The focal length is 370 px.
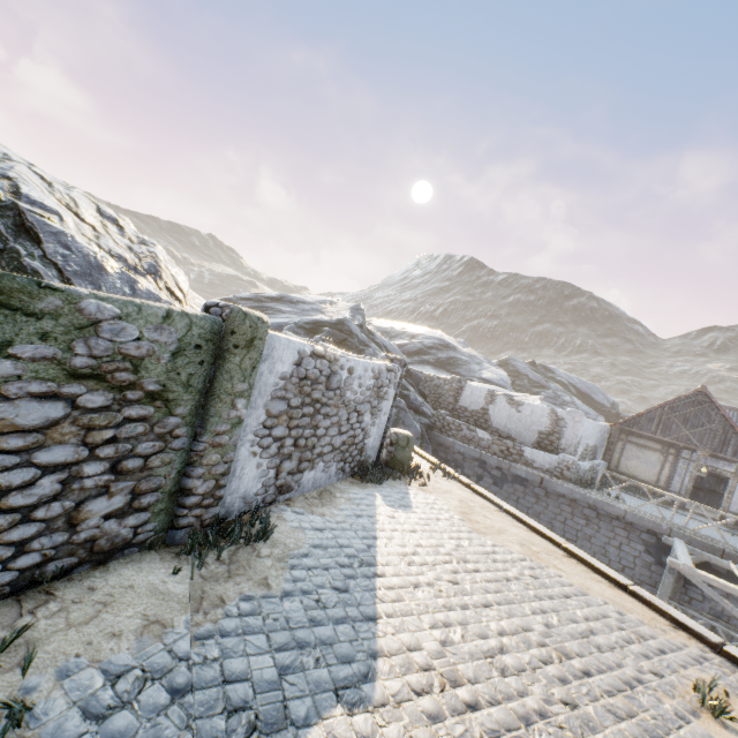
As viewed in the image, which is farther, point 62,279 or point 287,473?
point 287,473

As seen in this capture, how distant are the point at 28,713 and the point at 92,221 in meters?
12.6

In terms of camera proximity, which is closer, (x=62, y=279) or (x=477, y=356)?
(x=62, y=279)

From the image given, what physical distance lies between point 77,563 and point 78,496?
0.81 meters

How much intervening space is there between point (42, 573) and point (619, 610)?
8.42m

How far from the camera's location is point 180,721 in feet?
9.34

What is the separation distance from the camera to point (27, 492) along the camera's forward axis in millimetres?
3359

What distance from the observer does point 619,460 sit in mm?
19812

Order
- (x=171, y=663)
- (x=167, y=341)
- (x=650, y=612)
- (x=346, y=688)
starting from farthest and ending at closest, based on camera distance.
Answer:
(x=650, y=612)
(x=167, y=341)
(x=346, y=688)
(x=171, y=663)

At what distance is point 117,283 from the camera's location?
18.8 feet

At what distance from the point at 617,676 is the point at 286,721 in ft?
14.3

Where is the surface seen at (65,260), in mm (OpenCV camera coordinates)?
(-4352, -1561, 5285)

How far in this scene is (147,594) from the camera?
3.94m

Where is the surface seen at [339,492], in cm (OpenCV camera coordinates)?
(-64, 272, 809)

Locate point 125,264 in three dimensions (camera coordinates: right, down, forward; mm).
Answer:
(-6945, -2972, 10508)

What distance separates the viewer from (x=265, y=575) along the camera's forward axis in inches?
187

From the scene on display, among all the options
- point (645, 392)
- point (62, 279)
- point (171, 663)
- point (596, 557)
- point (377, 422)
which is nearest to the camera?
point (171, 663)

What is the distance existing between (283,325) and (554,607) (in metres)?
19.1

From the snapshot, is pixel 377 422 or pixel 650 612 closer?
pixel 650 612

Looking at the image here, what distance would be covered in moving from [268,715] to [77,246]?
21.0 ft

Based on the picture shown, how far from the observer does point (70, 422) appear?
351cm

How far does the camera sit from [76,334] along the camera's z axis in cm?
336

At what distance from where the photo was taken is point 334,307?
28.2 metres
